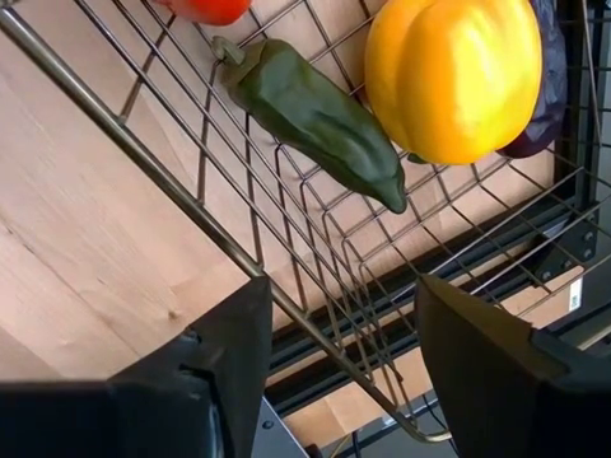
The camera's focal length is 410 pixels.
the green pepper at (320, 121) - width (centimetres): 3.6
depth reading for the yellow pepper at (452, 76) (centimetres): 17.6
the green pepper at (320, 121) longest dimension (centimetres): 12.2
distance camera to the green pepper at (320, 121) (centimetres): 20.1
